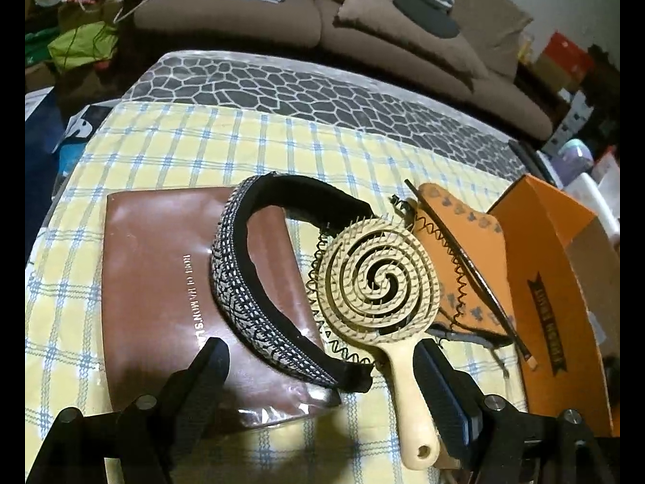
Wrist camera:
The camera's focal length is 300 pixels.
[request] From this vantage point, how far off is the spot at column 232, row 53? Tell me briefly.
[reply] Roughly 15.7 inches from the viewpoint.
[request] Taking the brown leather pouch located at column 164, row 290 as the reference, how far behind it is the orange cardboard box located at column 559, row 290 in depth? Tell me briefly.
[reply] by 1.4 inches
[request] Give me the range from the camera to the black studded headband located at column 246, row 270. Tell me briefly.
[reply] Its depth is about 6.0 inches.
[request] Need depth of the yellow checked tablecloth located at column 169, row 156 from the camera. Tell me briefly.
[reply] Estimated at 9.5 inches.
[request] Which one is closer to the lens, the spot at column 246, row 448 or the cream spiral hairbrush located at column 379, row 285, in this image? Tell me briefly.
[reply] The spot at column 246, row 448, it seems.
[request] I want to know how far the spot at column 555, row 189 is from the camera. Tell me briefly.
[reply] Maybe 10.8 inches.
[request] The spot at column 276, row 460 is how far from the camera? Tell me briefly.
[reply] Close to 5.4 inches.
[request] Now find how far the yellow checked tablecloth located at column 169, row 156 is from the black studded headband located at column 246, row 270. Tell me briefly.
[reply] Somewhere around 6.5 inches.
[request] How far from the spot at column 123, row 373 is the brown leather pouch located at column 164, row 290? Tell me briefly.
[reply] I get 2.3 inches.
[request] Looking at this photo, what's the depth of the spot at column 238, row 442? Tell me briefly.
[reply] I'd estimate 5.4 inches.
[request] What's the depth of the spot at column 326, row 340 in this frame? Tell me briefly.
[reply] Estimated at 7.5 inches.
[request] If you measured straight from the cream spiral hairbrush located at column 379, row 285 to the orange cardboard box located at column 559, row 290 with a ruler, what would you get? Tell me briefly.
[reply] Approximately 6.8 inches.
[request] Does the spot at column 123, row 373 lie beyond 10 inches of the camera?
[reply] no
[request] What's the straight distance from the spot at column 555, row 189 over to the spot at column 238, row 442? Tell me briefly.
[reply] Somewhere around 15.8 inches.
